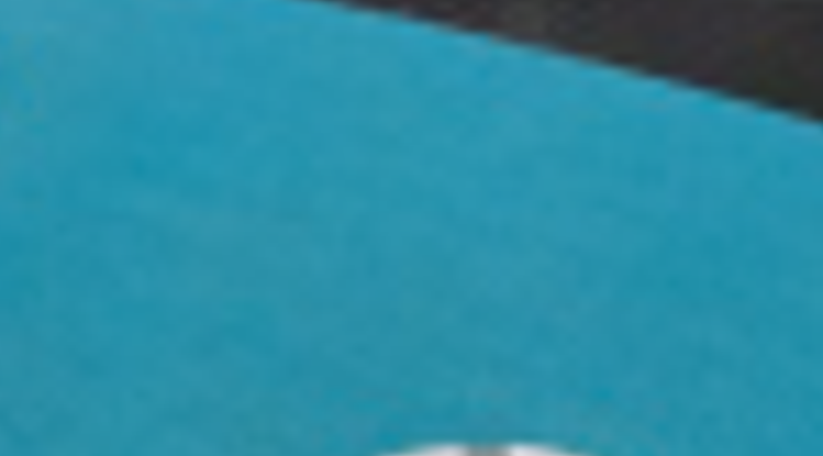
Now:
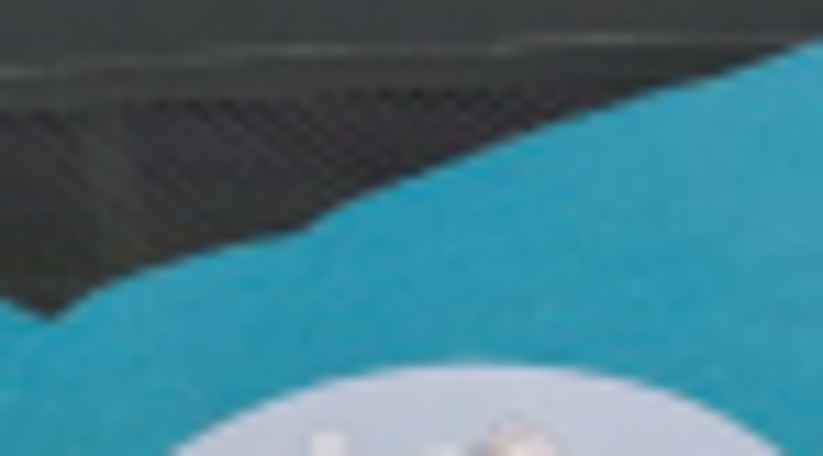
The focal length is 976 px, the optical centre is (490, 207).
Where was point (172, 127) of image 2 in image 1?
[647, 14]
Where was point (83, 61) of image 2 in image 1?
out of view
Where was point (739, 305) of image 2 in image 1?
out of view
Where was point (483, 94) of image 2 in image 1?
out of view
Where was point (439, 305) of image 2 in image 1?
out of view
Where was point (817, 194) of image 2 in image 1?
out of view
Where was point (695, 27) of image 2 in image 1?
out of view
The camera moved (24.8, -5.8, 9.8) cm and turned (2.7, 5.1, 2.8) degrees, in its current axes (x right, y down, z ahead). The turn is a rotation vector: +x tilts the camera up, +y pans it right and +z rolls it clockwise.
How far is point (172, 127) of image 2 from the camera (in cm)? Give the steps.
Same point in image 1: (647, 14)
Lens distortion: too large to triangulate
Depth ~ 59.9 cm
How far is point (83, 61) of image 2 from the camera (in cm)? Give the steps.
Same point in image 1: out of view, so can't triangulate
Depth ~ 56.7 cm
